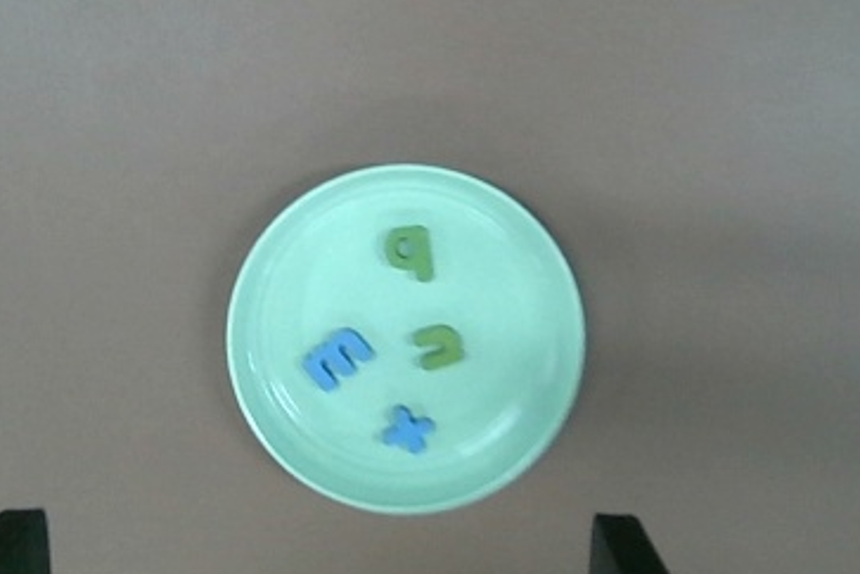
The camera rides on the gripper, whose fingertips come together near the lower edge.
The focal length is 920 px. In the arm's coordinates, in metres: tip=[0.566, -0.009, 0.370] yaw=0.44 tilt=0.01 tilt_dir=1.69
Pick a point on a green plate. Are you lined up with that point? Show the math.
Green plate: pixel (408, 337)
Where the gripper would land: (357, 279)
Error right in the image ≈ 0.029 m
Error up in the image ≈ -0.036 m
Image right, in the arm's axes = (cos(yaw), sin(yaw)) = (cos(0.44), sin(0.44)) = (0.905, 0.426)
Image up, in the arm's axes = (-sin(yaw), cos(yaw)) = (-0.426, 0.905)
Move = error right × image right + error up × image up = 0.029 × (0.905, 0.426) + (-0.036) × (-0.426, 0.905) = (0.042, -0.020) m
New position = tip + move = (0.566, -0.009) + (0.042, -0.020) = (0.608, -0.029) m
Length of the move = √(0.042² + (-0.020)²) = 0.047 m
Lined up (within 0.02 m)? 0.047 ≥ 0.02, so no
